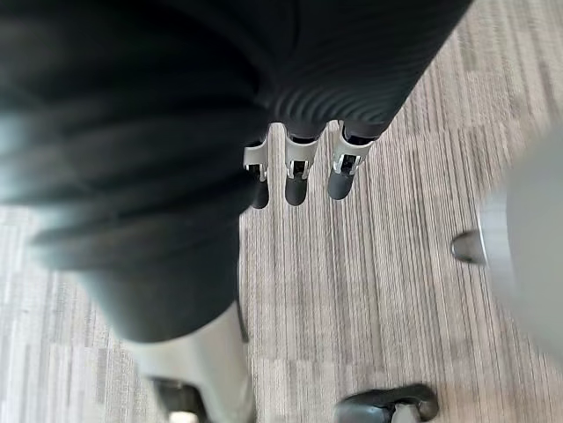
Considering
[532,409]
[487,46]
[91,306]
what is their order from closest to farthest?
1. [532,409]
2. [487,46]
3. [91,306]

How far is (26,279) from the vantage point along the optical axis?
890 mm

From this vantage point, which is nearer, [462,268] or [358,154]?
[358,154]

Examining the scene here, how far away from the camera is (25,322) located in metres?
0.860

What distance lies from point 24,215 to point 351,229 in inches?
44.86

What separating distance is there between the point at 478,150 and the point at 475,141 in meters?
0.019

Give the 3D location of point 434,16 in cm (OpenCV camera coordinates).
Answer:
(2.8, -3.7, 4.7)

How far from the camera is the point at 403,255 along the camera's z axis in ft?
1.782

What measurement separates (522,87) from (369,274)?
0.479 metres

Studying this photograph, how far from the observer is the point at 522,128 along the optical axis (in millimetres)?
507

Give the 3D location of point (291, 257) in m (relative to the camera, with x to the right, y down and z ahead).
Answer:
(0.039, 0.083, 0.613)

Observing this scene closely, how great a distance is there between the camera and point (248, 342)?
24.23 inches

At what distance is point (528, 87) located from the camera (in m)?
0.513

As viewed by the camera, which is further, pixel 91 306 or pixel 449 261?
pixel 91 306

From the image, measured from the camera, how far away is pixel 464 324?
0.496 meters

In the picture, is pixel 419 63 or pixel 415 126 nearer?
pixel 419 63

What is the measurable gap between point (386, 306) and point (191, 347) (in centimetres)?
56.2

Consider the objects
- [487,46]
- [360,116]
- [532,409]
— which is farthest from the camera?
[487,46]

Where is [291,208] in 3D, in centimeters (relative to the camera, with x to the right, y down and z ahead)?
(4.0, -3.2, 63.1)

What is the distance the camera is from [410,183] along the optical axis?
557mm

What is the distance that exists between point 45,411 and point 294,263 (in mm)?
887

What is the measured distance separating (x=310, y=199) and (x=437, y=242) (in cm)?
27.3

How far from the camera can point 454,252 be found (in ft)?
1.694
